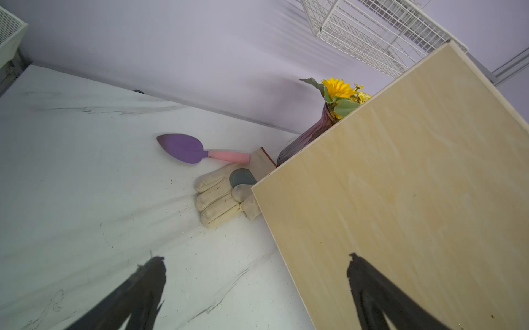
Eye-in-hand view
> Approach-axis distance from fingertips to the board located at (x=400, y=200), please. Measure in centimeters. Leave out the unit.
9.9
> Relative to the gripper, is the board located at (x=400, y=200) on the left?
No
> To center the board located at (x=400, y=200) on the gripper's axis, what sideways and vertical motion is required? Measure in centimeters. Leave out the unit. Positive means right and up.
[15.2, -3.7]
